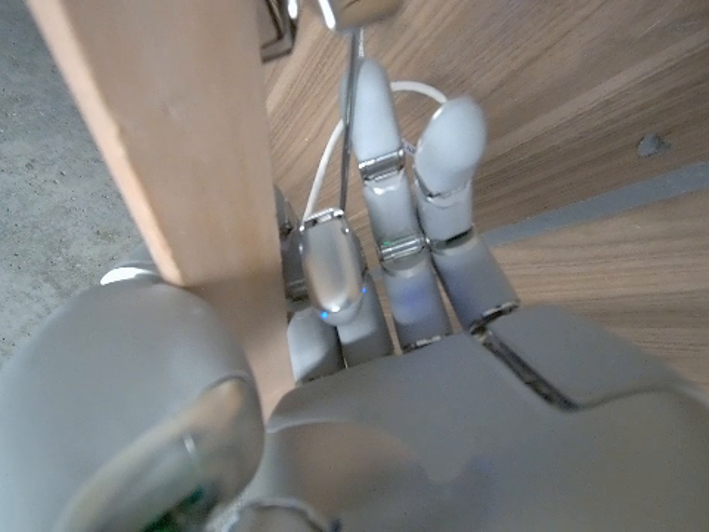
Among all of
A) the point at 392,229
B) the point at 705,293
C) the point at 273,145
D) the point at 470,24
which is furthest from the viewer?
the point at 273,145

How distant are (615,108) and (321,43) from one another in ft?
0.803

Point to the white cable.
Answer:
(322, 164)

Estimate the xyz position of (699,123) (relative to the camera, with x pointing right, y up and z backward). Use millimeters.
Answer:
(213, 81, -227)

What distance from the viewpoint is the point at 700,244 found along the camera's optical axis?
26.8 cm

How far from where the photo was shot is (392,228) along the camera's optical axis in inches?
4.31

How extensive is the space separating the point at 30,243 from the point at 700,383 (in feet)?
2.934

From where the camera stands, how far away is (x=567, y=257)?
1.084 feet

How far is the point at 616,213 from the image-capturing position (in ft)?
0.931

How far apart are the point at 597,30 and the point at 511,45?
48 millimetres

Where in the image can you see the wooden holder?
(180, 163)

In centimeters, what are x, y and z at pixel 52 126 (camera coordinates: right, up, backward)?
(-53.9, 22.8, -54.6)

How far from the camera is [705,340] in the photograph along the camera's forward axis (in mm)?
312

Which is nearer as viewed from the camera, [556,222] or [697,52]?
[697,52]

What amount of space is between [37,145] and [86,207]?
11.8 centimetres

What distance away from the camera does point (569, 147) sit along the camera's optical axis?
0.272m

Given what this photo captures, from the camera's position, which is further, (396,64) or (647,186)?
(396,64)

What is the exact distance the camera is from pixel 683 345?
0.326 m

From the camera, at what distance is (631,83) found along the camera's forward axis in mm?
231
